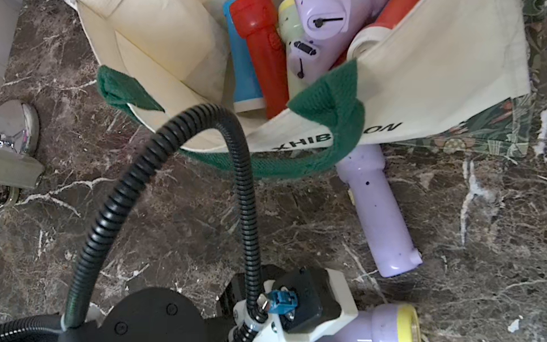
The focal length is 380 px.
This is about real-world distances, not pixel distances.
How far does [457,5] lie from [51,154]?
63.4cm

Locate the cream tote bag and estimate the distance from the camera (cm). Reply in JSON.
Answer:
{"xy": [479, 20], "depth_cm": 18.1}

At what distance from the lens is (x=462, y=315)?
0.333 m

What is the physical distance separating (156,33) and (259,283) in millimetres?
231

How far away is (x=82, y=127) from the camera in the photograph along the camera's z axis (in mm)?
594

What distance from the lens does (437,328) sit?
33.9cm

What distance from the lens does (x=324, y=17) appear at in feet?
0.954

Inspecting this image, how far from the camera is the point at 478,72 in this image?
0.720ft

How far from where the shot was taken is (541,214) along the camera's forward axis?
0.324 meters

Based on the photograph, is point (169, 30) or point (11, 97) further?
point (11, 97)

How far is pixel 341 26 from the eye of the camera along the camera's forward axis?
0.298 metres

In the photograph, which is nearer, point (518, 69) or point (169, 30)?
point (518, 69)

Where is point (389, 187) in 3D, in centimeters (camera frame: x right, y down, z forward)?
(10.5, 1.4, 35.2)

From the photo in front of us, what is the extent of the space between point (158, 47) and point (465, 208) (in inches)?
12.22

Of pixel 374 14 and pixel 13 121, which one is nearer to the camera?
pixel 374 14

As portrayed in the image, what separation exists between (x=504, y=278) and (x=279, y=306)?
207 millimetres

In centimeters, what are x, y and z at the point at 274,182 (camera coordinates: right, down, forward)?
(0.0, 1.2, 43.1)

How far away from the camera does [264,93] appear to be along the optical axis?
398 mm
